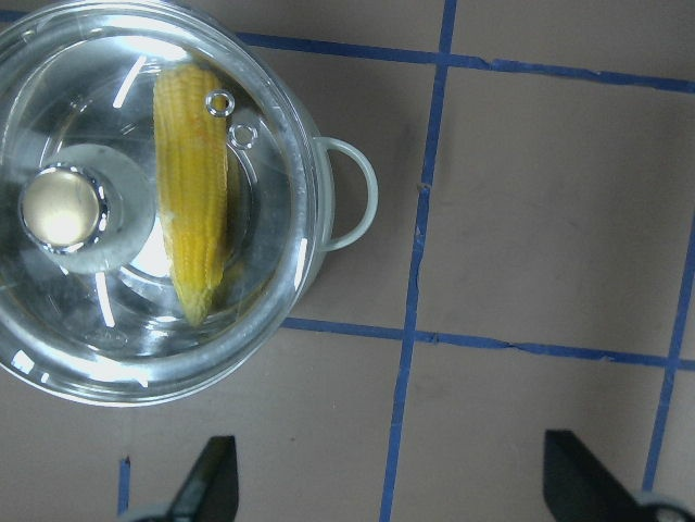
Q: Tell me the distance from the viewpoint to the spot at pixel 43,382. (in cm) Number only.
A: 30.8
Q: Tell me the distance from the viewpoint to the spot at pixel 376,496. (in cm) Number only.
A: 46.3
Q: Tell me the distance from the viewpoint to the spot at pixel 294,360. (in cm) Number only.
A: 44.9
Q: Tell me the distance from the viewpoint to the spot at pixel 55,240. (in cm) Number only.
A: 24.2
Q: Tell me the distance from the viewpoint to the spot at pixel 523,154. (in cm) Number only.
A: 42.3
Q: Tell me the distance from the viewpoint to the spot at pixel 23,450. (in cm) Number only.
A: 46.3
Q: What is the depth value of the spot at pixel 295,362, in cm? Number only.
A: 44.9
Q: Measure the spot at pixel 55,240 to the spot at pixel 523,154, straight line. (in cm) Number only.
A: 34.8
